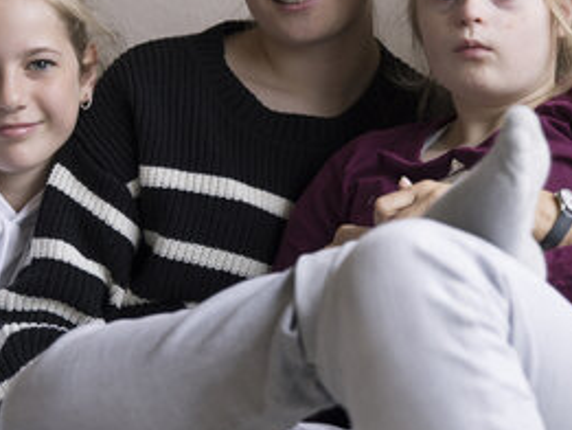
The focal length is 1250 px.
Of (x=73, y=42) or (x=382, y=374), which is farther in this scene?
(x=73, y=42)

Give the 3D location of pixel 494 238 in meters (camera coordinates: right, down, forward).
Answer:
(0.15, 0.02, 0.92)

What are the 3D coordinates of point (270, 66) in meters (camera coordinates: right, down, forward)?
(-0.02, -0.18, 1.52)

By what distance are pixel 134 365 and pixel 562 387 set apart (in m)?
0.32

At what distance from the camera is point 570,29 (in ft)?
4.31

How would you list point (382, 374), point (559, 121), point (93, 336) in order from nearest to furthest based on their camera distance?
point (382, 374) < point (93, 336) < point (559, 121)

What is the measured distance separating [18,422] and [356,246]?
34 centimetres

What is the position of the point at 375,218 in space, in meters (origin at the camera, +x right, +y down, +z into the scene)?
(0.09, 0.00, 1.19)

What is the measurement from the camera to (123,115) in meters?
1.49

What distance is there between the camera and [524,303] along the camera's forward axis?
87 cm

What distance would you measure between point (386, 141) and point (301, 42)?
179 mm

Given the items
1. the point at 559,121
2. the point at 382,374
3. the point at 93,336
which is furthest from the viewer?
the point at 559,121

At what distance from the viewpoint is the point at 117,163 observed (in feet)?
4.80

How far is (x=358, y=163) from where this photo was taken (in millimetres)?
1375

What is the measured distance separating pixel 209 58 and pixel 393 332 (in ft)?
2.49

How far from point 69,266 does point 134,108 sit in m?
0.21

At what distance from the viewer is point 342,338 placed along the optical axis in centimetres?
85

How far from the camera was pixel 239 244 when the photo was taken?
4.69 feet

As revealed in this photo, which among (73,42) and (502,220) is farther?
(73,42)

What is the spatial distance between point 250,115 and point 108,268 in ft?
0.79

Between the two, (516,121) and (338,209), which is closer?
(516,121)

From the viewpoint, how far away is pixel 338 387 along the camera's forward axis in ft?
2.87

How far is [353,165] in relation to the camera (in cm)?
138
